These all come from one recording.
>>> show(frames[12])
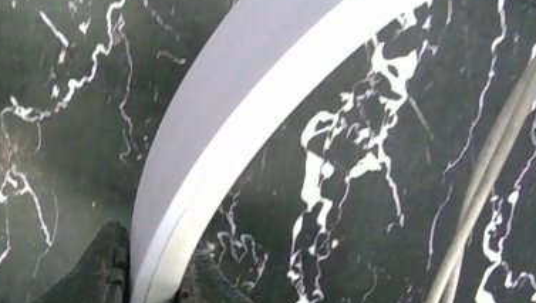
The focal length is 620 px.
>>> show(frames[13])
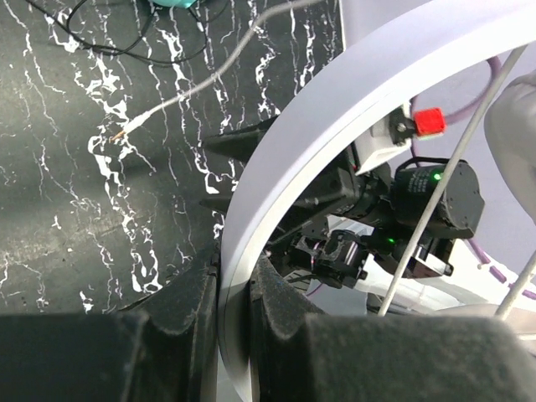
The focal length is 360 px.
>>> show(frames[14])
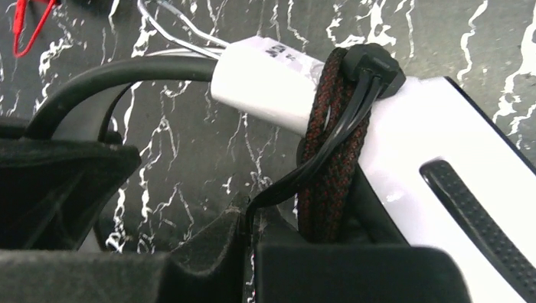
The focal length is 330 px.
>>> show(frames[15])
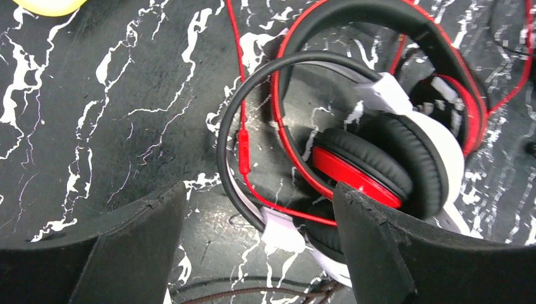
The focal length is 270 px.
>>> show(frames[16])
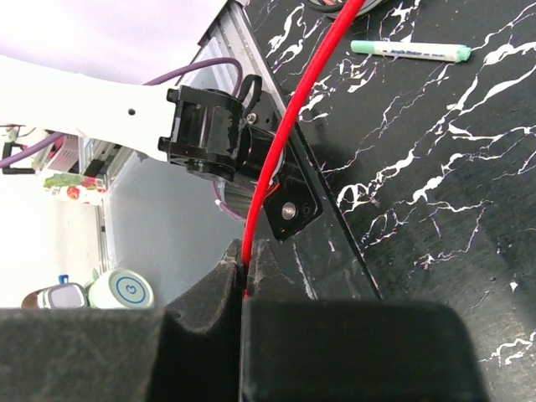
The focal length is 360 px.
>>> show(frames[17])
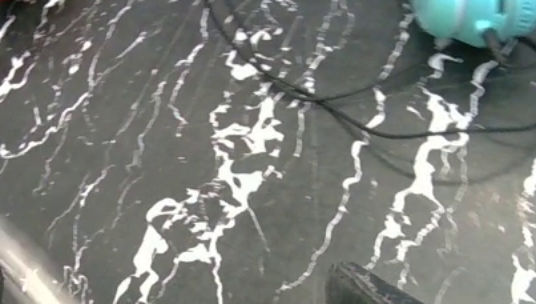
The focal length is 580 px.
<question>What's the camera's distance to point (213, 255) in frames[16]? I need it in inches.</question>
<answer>20.2 in.</answer>
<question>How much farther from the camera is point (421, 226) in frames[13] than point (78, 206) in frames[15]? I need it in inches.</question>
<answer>3.3 in.</answer>
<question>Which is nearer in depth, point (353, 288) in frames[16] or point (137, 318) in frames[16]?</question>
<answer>Point (137, 318) in frames[16].</answer>
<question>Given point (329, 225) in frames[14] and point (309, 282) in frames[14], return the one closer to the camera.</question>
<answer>Point (309, 282) in frames[14].</answer>
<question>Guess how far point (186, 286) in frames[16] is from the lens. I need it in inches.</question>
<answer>21.6 in.</answer>
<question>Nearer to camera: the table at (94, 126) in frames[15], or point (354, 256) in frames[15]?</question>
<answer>Point (354, 256) in frames[15].</answer>
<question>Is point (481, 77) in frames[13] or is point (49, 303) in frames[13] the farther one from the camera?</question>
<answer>Point (481, 77) in frames[13].</answer>
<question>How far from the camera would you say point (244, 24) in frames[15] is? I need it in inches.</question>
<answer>10.0 in.</answer>
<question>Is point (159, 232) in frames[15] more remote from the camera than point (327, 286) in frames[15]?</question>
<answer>No.</answer>
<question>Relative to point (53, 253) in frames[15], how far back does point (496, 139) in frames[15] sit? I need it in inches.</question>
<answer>11.1 in.</answer>
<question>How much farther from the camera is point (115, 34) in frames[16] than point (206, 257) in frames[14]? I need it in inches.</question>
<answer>19.6 in.</answer>
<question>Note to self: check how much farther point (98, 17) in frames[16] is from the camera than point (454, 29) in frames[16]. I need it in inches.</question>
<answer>8.9 in.</answer>
